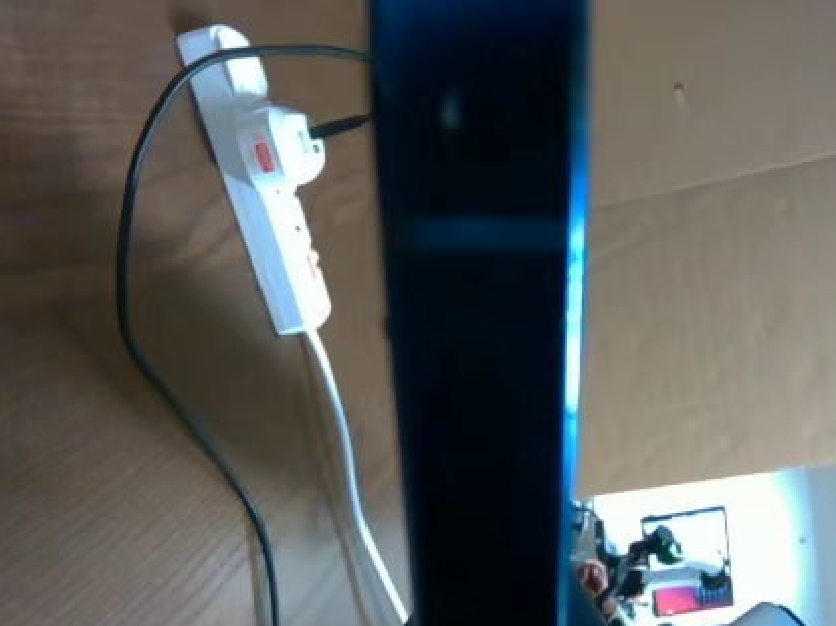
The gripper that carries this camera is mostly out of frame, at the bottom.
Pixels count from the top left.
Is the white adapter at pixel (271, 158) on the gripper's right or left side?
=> Left.
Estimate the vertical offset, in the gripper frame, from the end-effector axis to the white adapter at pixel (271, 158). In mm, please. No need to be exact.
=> Up: 6 mm.
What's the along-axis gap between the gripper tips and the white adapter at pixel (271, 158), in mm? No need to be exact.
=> 360 mm.
